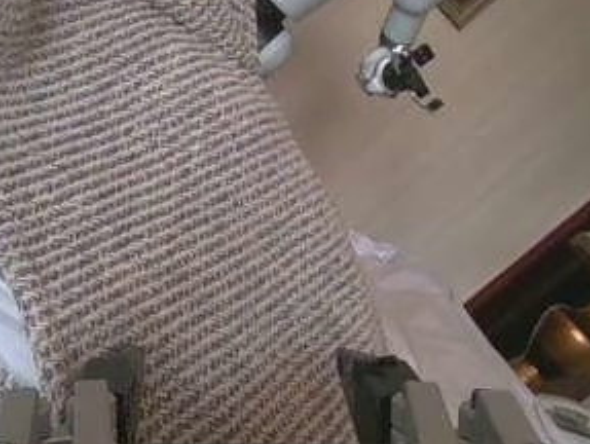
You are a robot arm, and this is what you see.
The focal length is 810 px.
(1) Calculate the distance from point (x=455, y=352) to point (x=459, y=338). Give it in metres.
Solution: 0.08
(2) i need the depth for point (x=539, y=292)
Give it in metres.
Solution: 3.68
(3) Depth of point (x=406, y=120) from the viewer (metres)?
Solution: 3.61
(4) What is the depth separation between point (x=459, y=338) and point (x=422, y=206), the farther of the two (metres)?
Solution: 2.66
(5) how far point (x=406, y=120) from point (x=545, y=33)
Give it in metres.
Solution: 0.69
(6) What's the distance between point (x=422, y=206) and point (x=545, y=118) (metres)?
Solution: 0.65
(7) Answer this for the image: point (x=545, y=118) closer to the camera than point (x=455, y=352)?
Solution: no
